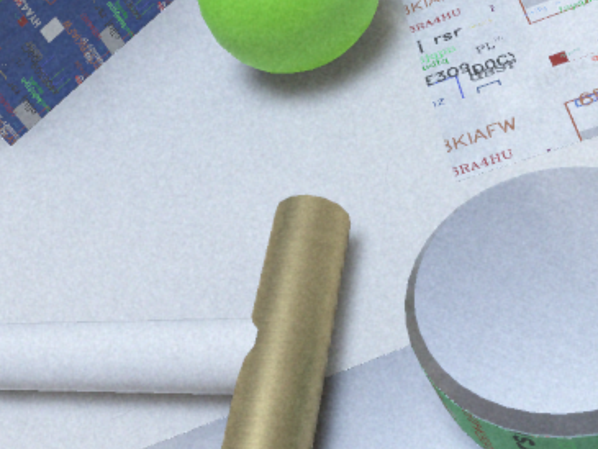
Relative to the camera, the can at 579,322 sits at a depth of 26.6 cm.
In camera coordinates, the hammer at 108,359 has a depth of 33.2 cm.
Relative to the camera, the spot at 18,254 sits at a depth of 41.8 cm.
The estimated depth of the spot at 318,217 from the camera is 33.4 cm.
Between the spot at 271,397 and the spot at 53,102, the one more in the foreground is the spot at 271,397.
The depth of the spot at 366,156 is 37.6 cm.
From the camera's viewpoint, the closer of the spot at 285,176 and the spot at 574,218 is the spot at 574,218.
